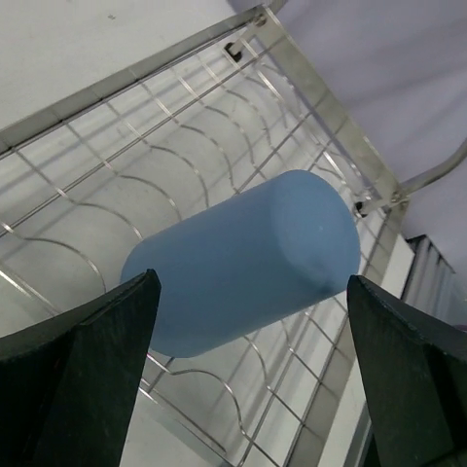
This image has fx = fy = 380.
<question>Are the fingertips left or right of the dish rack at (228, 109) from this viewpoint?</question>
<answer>Right.</answer>
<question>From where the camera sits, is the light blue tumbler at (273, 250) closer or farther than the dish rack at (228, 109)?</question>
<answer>Closer.</answer>
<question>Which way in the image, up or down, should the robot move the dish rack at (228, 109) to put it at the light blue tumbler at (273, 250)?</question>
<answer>Down.</answer>
